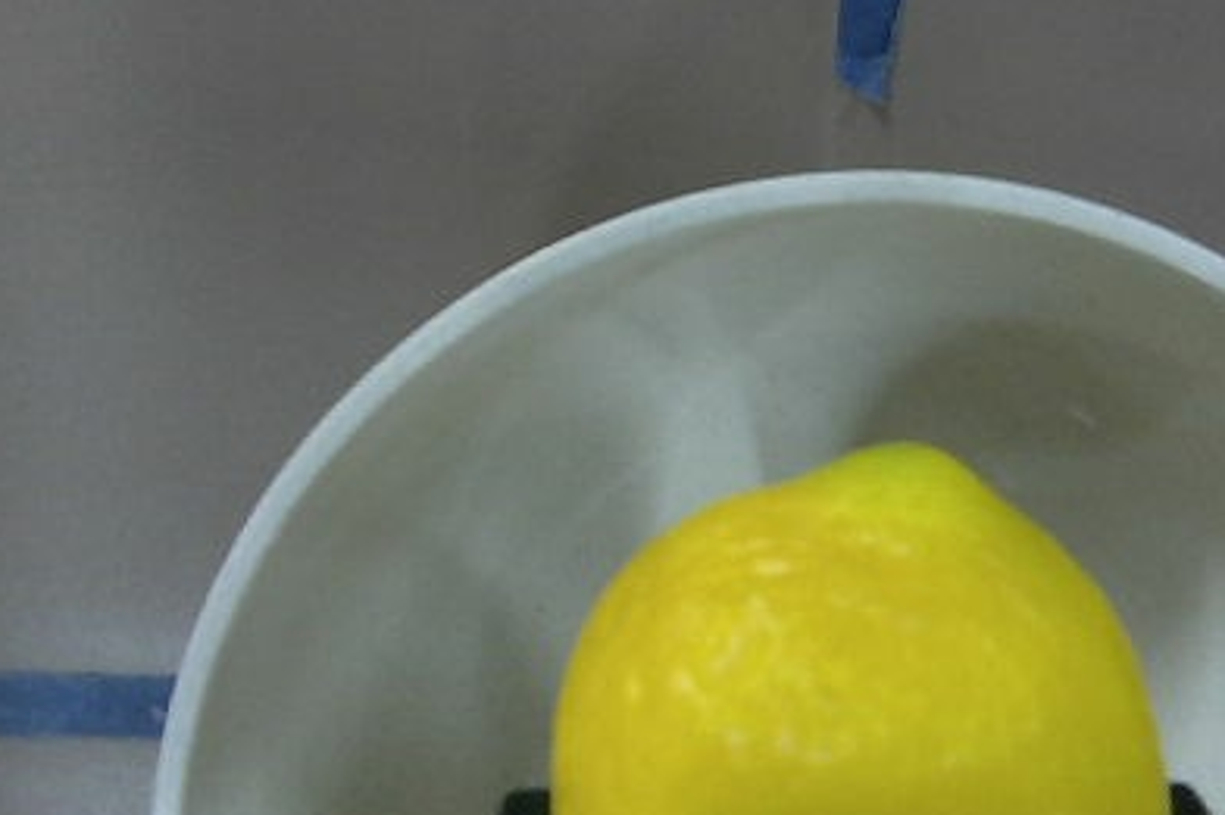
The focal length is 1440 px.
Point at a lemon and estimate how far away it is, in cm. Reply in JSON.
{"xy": [860, 788], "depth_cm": 14.0}
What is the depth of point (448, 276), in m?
0.214
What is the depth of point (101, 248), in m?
0.212
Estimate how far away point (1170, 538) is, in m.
0.203
